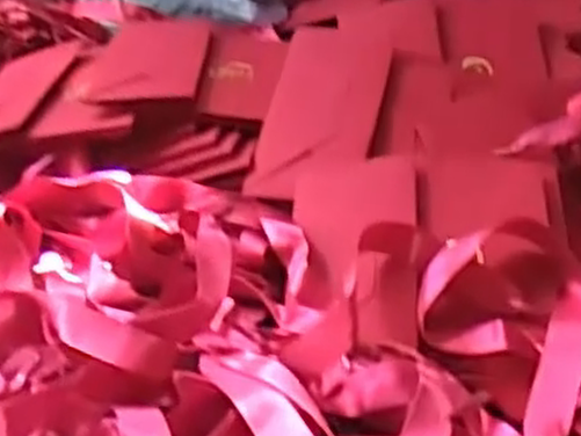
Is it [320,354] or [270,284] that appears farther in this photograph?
[270,284]

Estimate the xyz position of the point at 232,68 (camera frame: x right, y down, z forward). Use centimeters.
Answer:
(-4.1, -10.6, 62.7)

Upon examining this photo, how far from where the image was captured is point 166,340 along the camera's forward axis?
1.401ft

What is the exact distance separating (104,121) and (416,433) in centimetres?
29.0

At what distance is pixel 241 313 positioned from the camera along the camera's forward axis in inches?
18.85

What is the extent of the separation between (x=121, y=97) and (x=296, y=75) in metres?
0.118

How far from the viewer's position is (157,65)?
62.4cm

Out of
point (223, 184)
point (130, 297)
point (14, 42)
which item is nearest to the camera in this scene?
point (130, 297)

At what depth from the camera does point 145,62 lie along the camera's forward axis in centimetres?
62.5

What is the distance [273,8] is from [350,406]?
0.570 m

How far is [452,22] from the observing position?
63.4 cm

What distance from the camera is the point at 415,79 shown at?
57.1 centimetres

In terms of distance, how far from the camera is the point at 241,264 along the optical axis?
0.485m

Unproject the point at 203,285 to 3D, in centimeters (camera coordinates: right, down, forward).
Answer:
(-4.3, 3.3, 43.8)

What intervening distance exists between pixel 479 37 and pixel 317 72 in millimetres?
133

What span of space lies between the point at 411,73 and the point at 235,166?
0.430 feet

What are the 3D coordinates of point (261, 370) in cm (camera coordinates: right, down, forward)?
(-1.3, 7.0, 40.6)

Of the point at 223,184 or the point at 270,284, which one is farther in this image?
the point at 223,184

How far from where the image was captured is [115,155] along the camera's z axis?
22.75 inches

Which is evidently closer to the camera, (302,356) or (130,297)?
(302,356)

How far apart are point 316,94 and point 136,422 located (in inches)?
10.48

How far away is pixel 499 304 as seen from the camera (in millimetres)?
443

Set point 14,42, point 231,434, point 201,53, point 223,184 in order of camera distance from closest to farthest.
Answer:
point 231,434
point 223,184
point 201,53
point 14,42
